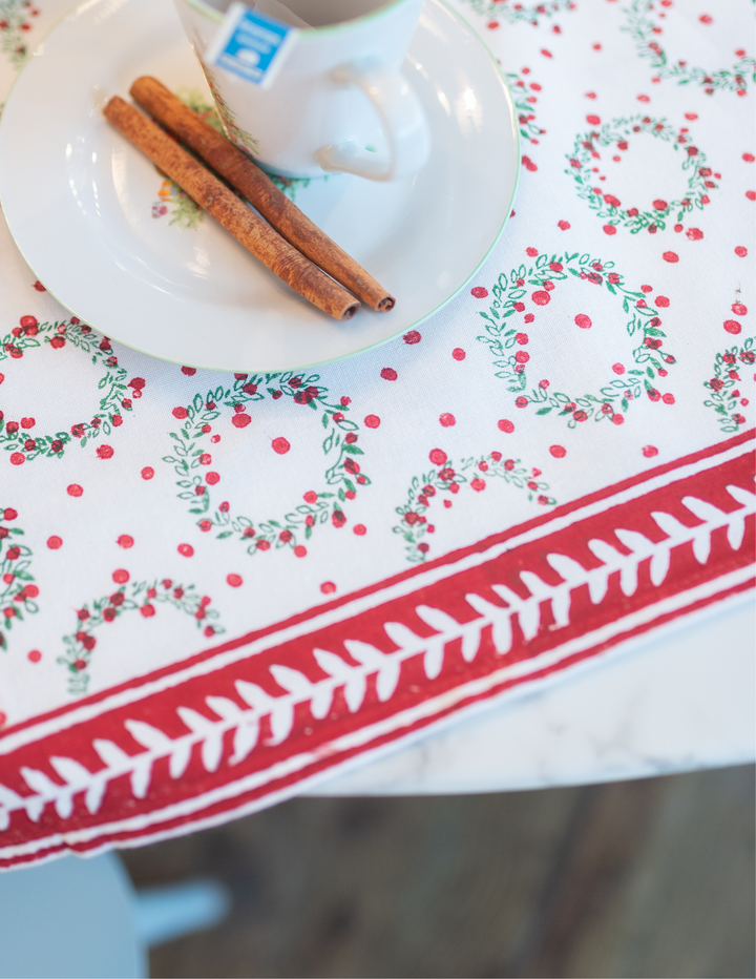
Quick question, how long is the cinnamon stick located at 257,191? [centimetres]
Approximately 10.7 centimeters.

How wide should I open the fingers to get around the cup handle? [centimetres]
About 2.9 centimeters, judging by the image.

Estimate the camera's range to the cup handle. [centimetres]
Close to 23.7 centimeters.

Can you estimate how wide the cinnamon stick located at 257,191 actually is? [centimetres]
About 0.9 centimeters, judging by the image.

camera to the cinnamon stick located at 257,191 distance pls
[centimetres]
The camera is 28.7 centimeters from the cinnamon stick located at 257,191.

